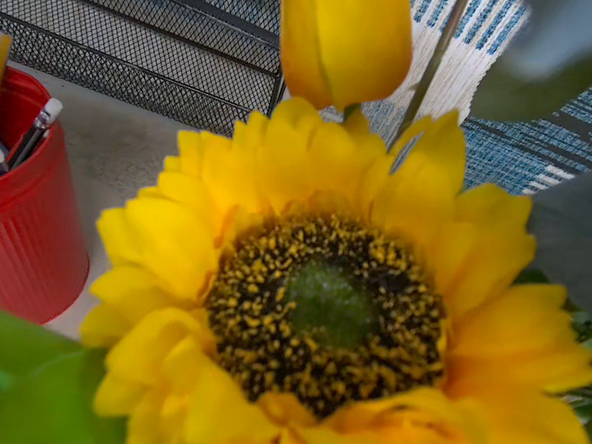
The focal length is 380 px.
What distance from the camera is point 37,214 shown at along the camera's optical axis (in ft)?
0.735

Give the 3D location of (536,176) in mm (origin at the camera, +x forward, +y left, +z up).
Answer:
(518, -328, 56)

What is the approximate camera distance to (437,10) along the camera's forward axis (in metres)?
0.390

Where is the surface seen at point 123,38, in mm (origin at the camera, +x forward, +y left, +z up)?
(405, 178, 176)

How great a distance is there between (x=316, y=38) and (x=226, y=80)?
346mm

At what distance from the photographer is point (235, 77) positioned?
1.359 ft

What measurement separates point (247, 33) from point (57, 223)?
0.260 m

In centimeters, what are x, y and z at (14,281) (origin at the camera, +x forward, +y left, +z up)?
(24.4, 18.4, -3.7)

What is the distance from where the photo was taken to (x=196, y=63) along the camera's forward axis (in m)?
0.406

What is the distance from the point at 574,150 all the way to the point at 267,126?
0.541m

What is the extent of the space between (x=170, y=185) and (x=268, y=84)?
36.7cm

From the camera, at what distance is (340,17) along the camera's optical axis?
84mm

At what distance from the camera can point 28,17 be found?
38.9cm

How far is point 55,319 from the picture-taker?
30.0cm

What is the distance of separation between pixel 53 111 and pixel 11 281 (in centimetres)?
11.1

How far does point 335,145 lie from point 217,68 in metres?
0.359

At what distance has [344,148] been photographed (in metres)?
0.090

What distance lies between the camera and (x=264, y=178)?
91mm
